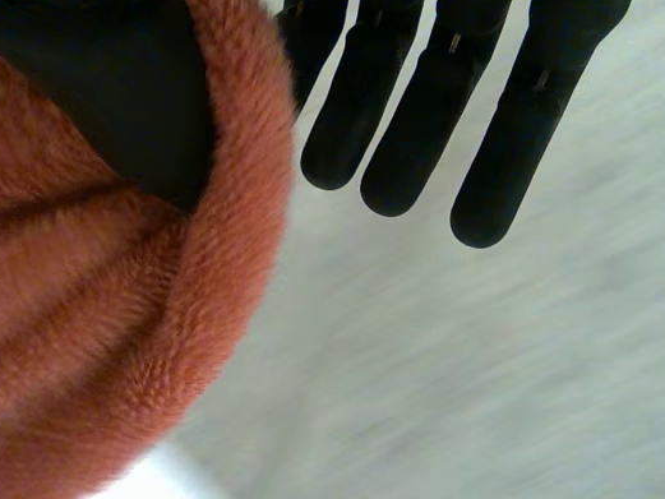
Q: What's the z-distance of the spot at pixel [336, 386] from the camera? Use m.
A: 0.455 m
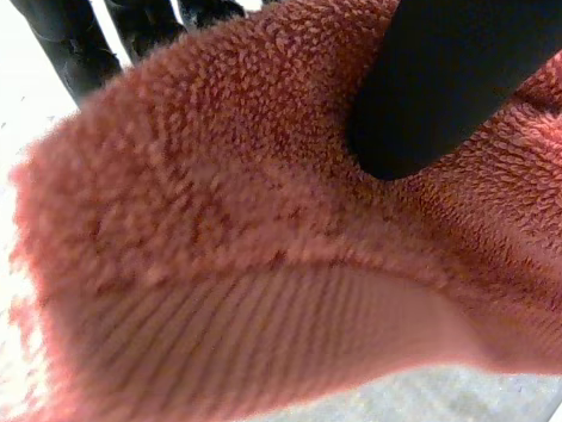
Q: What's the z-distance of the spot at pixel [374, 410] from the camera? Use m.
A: 0.676 m
